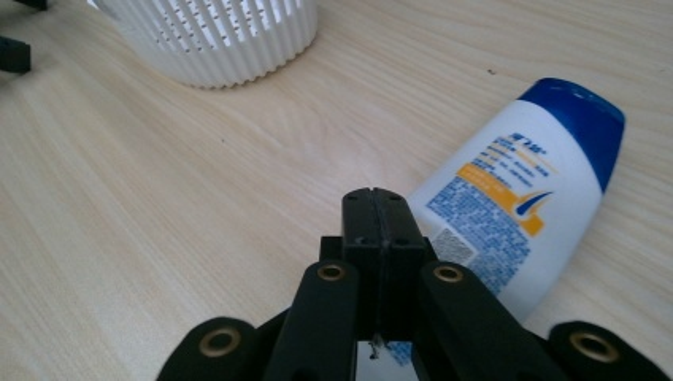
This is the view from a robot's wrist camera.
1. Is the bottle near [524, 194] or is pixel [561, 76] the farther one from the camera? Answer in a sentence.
That would be pixel [561, 76].
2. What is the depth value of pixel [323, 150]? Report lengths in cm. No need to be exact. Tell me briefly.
Somewhere near 19 cm.
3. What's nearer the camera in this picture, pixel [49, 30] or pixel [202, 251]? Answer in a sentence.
It looks like pixel [202, 251] is nearer.
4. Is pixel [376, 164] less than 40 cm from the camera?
yes
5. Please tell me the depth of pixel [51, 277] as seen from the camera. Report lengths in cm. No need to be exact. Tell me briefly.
About 17 cm.
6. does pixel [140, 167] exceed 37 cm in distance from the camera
no
